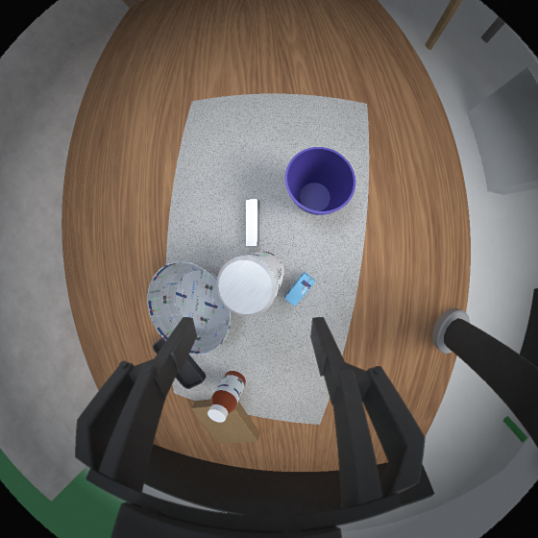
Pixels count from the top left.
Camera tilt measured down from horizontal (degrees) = 79
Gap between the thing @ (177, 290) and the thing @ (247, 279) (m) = 0.016
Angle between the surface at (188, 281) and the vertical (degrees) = 89
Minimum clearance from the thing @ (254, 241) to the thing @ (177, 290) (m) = 0.063
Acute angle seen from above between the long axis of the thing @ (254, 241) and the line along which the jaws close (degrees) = 89
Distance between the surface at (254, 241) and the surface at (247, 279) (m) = 0.112
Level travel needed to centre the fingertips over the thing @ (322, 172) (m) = 0.135
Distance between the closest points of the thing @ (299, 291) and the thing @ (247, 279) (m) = 0.017
